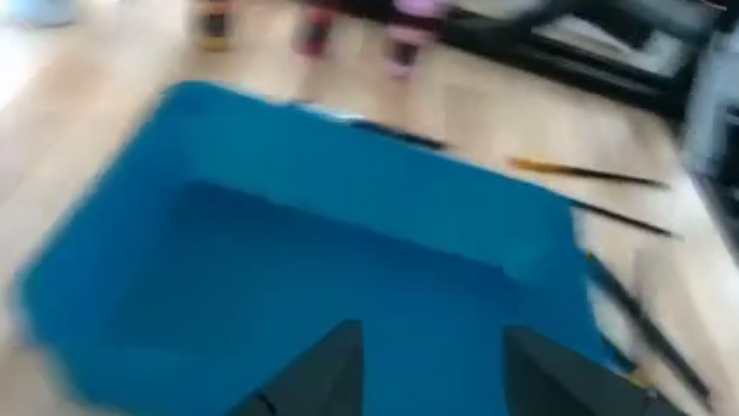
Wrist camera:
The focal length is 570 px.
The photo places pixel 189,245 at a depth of 33.3 cm.
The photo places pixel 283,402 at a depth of 7.1 cm.
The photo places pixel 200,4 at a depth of 47.6 cm.
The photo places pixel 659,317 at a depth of 40.0 cm.
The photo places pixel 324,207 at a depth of 37.8 cm.
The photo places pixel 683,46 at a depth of 63.7 cm.
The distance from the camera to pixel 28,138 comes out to 36.3 cm.
